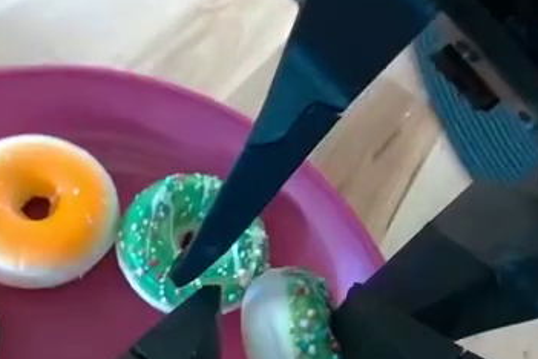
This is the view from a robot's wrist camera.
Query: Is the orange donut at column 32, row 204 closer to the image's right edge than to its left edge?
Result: no
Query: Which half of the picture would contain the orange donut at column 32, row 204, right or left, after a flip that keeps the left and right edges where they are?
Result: left
